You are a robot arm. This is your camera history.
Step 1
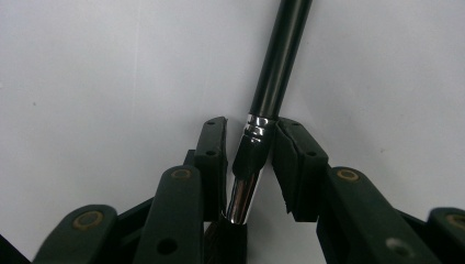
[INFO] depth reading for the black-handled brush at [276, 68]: 8.6 cm
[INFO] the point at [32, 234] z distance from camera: 11.9 cm
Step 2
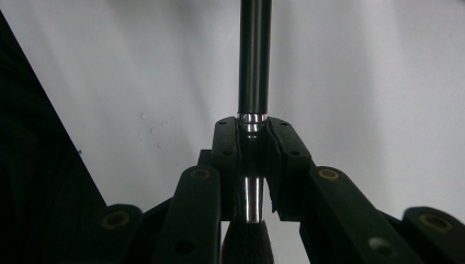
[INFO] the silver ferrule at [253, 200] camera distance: 9.4 cm
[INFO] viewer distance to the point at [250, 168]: 9.4 cm
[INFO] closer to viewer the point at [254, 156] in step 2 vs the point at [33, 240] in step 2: the point at [254, 156] in step 2
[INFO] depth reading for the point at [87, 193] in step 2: 26.5 cm
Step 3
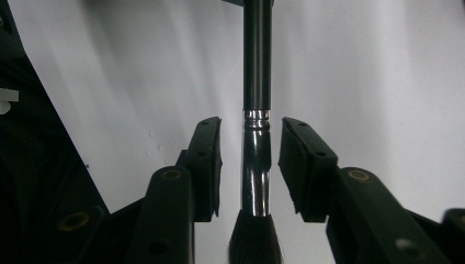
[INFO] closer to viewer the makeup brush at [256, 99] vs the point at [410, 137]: the makeup brush at [256, 99]
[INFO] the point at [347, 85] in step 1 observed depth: 10.5 cm
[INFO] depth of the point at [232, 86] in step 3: 15.6 cm
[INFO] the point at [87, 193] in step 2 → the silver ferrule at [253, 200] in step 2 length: 24.4 cm
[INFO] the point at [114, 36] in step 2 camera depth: 15.0 cm
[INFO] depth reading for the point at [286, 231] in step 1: 11.7 cm
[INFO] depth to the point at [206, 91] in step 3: 15.6 cm
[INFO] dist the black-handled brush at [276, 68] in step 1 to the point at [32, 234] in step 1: 14.2 cm
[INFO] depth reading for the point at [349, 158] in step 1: 11.0 cm
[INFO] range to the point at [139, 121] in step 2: 16.4 cm
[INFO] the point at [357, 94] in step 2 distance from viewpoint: 16.4 cm
